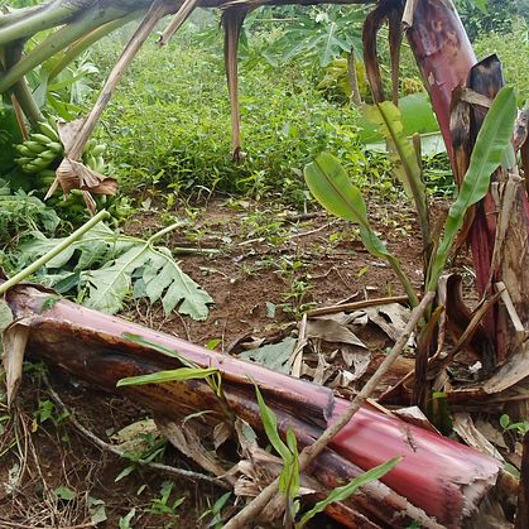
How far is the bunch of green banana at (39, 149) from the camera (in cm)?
217.2
